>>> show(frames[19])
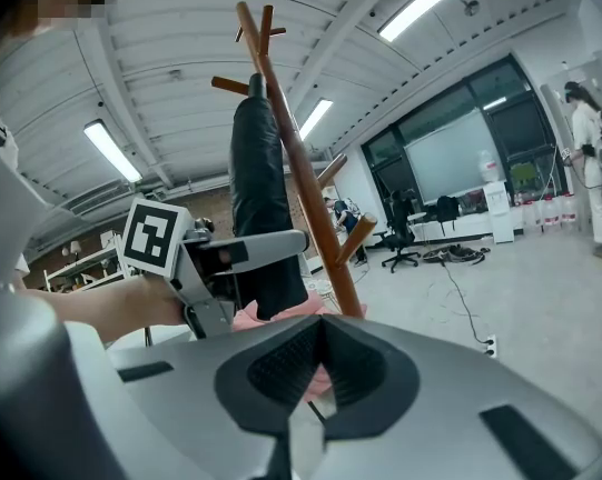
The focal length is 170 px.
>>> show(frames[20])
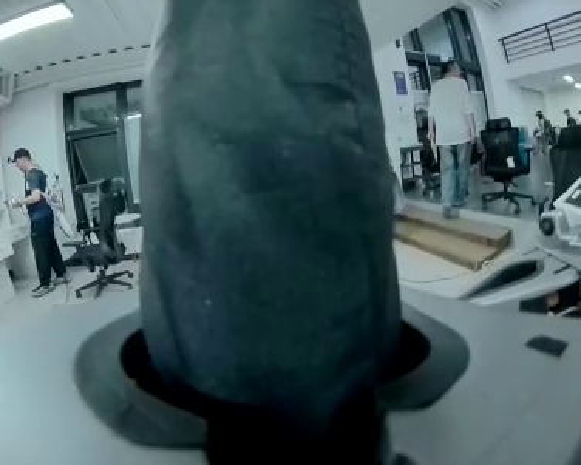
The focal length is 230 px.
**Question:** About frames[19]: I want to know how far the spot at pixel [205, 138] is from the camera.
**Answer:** 2.02m

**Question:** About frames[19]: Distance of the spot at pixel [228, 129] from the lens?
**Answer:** 2.02m

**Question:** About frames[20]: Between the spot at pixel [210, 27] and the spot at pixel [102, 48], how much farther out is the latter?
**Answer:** 1.56m

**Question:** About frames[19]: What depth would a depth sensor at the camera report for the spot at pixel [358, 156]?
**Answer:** 3.17m

